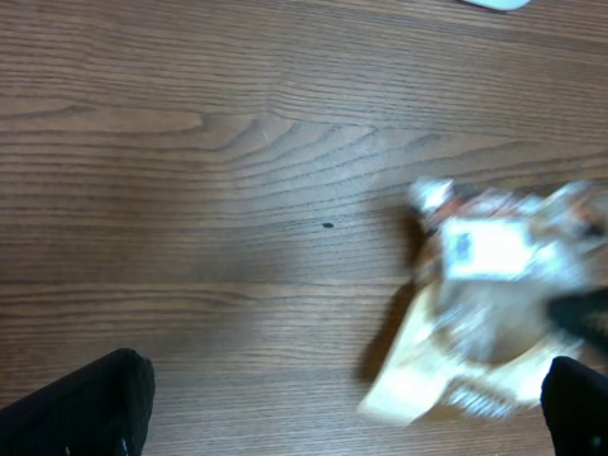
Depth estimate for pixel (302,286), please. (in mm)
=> 320 mm.
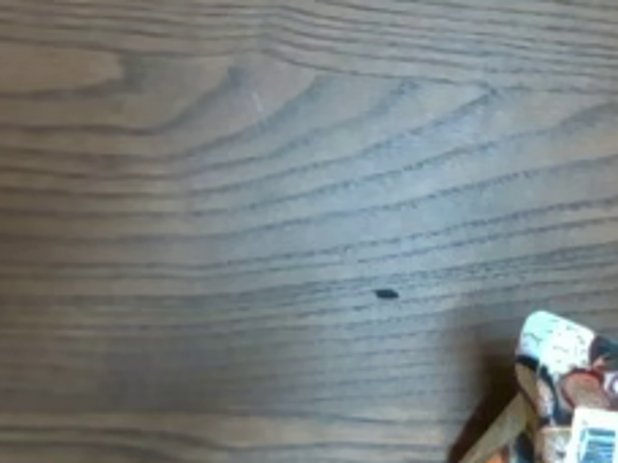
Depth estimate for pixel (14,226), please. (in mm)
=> 307 mm.
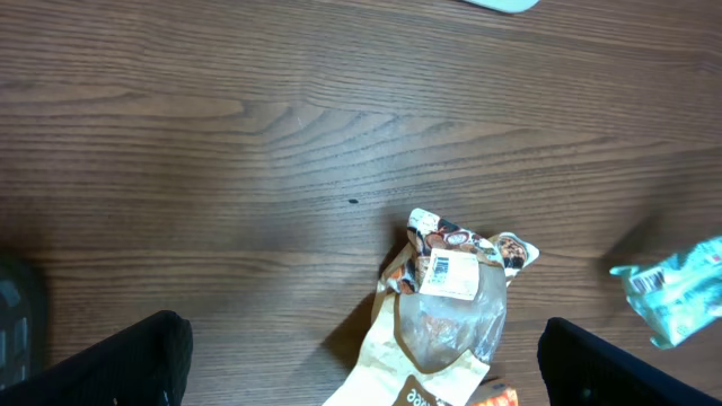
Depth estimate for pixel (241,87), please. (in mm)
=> 297 mm.
